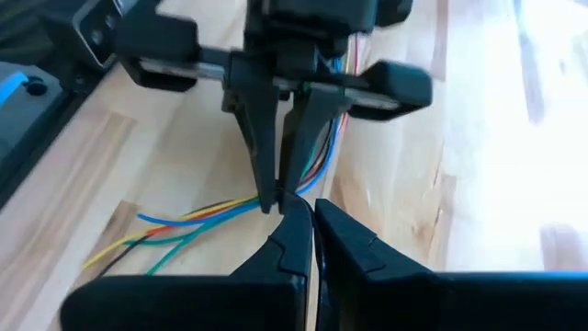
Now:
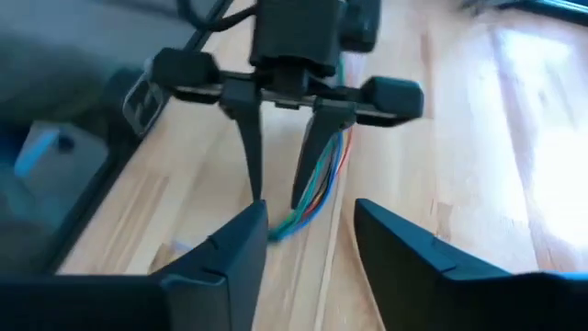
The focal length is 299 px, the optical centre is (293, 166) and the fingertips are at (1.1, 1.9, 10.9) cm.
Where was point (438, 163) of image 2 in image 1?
[446, 130]
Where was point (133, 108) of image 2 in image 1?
[88, 32]
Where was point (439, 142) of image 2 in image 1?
[448, 108]
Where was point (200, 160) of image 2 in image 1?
[175, 104]
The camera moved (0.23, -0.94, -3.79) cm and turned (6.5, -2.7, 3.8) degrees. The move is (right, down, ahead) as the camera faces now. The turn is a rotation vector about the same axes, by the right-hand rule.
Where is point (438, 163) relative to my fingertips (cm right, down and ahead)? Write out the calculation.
Same point in image 1: (446, 130)
Lens distortion: small
Without the rotation = (446, 130) rotated by (-6.5, 2.7, -3.8) degrees = (461, 153)
Disparity in x = 461 - 438 = 23 px
Pixels from centre = 461 - 293 = 168 px
Depth = (focal length × move right - pixels from centre × move ahead) / disparity = (299 × 0.23 - 168 × (-3.79)) / 23 = (68.77 - (-636.72)) / 23 = 705.49 / 23 = 30.7 cm
Right of the camera = (x - centre x) × depth / focal length = (438 - 293) × 30.7 / 299 = 14.9 cm
Down from the camera = (y - centre y) × depth / focal length = (163 - 166) × 30.7 / 299 = -0.3 cm
From the fingertips = (right, down, depth) - fingertips = (14.9, -0.3, 30.7) - (1.1, 1.9, 10.9) = (13.8, -2.2, 19.8) cm
Is that point where the fingertips would close? no
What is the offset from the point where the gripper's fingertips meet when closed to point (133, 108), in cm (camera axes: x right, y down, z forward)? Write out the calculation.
Same point in image 1: (88, 32)
Lens distortion: small
Without the rotation = (88, 32) rotated by (-6.5, 2.7, -3.8) degrees = (109, 86)
Disparity in x = 109 - 133 = -24 px
Pixels from centre = 109 - 293 = -184 px
Depth = (focal length × move right - pixels from centre × move ahead) / disparity = (299 × 0.23 - (-184) × (-3.79)) / (-24) = (68.77 - 697.36) / (-24) = -628.59 / (-24) = 26.2 cm
Right of the camera ≈ -14.2 cm
Down from the camera ≈ -5.1 cm
From the fingertips = (right, down, depth) - fingertips = (-14.2, -5.1, 26.2) - (1.1, 1.9, 10.9) = (-15.3, -7.0, 15.3) cm
Is that point where the fingertips would close? no
